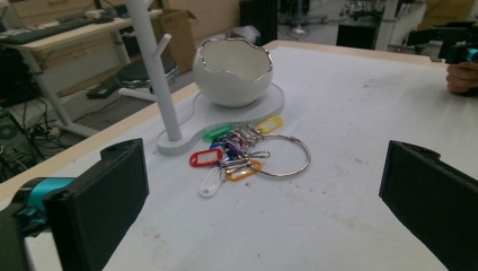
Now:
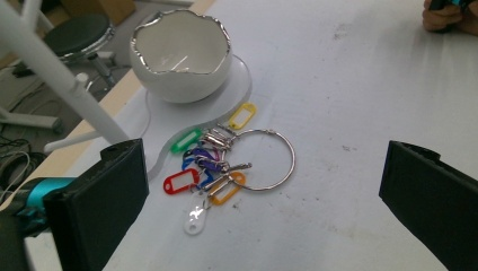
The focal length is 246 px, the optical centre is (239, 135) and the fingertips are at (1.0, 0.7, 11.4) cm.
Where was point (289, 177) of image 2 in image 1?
[301, 172]
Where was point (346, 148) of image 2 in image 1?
[359, 161]
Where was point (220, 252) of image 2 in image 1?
[225, 214]
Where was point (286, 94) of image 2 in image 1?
[312, 116]
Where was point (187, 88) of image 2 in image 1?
[230, 90]
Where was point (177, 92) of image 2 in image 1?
[222, 92]
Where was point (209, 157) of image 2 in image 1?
[234, 144]
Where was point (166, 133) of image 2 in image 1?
[203, 124]
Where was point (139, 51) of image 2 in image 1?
[202, 55]
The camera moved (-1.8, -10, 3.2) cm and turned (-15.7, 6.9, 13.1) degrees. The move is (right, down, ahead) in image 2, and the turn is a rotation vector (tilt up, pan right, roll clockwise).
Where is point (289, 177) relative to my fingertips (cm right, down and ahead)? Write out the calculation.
Same point in image 1: (301, 172)
Lens distortion: small
Corrected for the turn = (301, 172) rotated by (15.7, -6.9, -13.1) degrees = (269, 93)
Shift in y = 93 - 177 = -84 px
Pixels from centre = 93 - 135 = -42 px
Depth = (focal length * move down - pixels from centre * move ahead) / shift = (246 * (-10) - (-42) * 3.2) / (-84) = (-2460 - (-134.4)) / (-84) = -2325.6 / (-84) = 27.7 cm
Right of the camera = (x - centre x) * depth / focal length = (289 - 239) * 27.7 / 246 = 5.6 cm
Down from the camera = (y - centre y) * depth / focal length = (177 - 135) * 27.7 / 246 = 4.7 cm
Offset = (right, down, depth) - fingertips = (5.6, 4.7, 27.7) - (1.0, 0.7, 11.4) = (4.6, 4.0, 16.3) cm
Between the fingers? no
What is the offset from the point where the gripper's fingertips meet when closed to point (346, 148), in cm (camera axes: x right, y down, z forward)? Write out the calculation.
Same point in image 1: (359, 161)
Lens distortion: small
Corrected for the turn = (359, 161) rotated by (15.7, -6.9, -13.1) degrees = (322, 70)
Shift in y = 70 - 148 = -78 px
Pixels from centre = 70 - 135 = -65 px
Depth = (focal length * move down - pixels from centre * move ahead) / shift = (246 * (-10) - (-65) * 3.2) / (-78) = (-2460 - (-208)) / (-78) = -2252 / (-78) = 28.9 cm
Right of the camera ~ 12.7 cm
Down from the camera ~ 1.5 cm
Offset = (right, down, depth) - fingertips = (12.7, 1.5, 28.9) - (1.0, 0.7, 11.4) = (11.7, 0.8, 17.5) cm
Between the fingers? no
